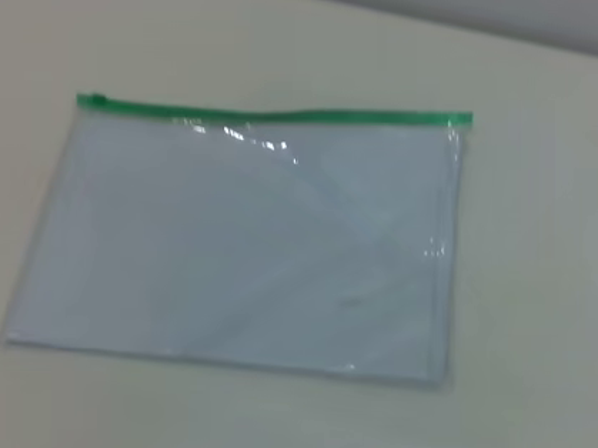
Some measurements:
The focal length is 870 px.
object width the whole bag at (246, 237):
31.7 cm
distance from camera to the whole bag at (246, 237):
66.0 cm
